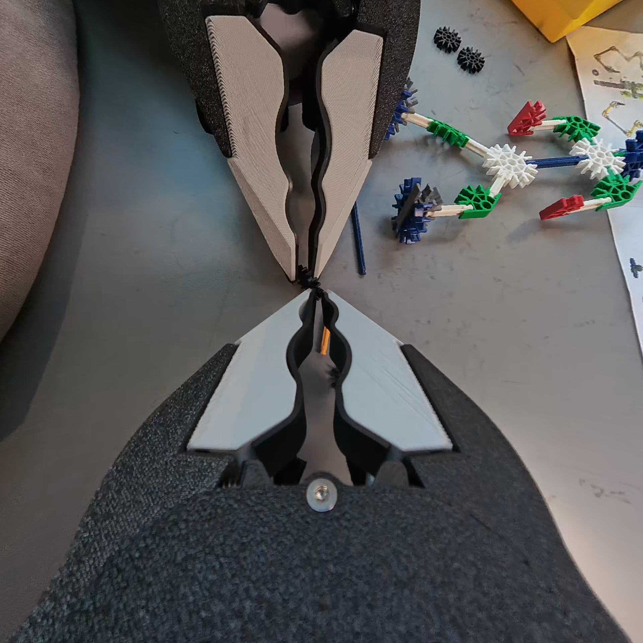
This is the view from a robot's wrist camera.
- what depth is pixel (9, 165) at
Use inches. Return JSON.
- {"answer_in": 4.9}
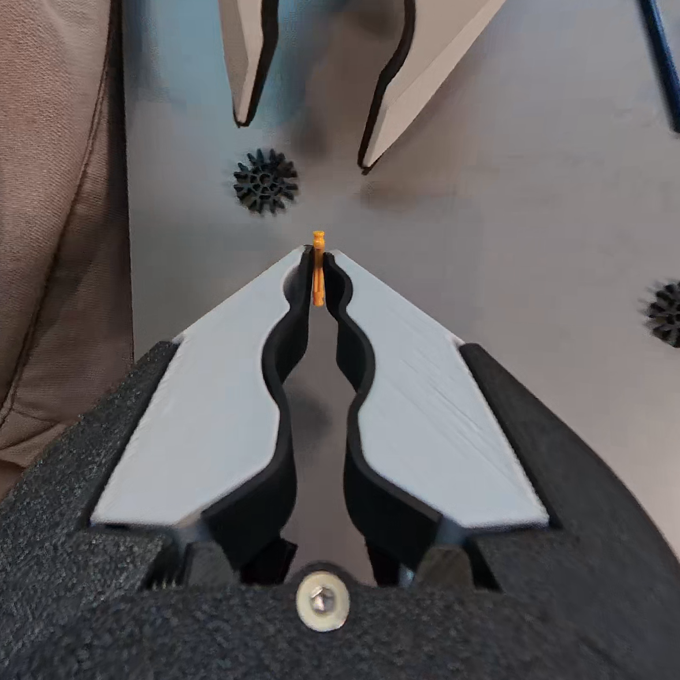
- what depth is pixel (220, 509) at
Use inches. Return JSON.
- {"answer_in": 2.6}
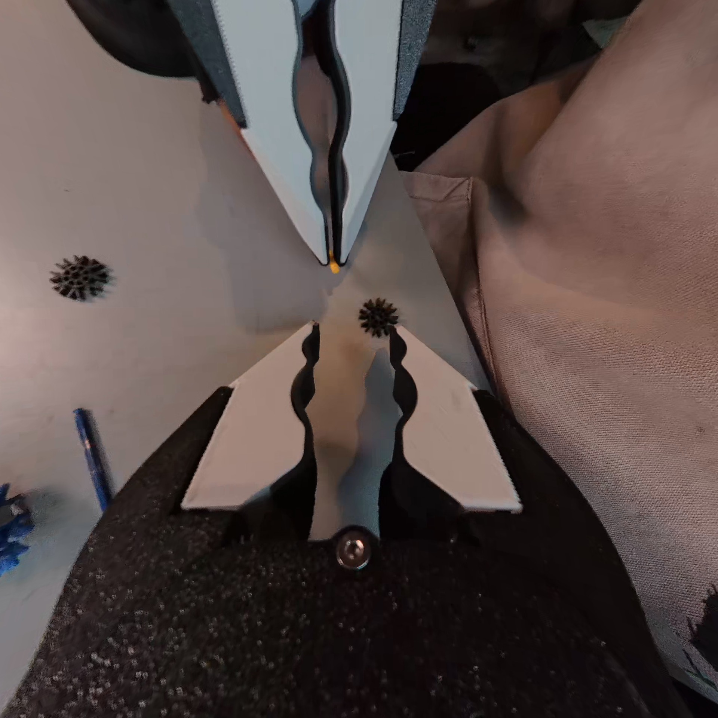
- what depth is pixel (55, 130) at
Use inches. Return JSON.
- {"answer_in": 6.6}
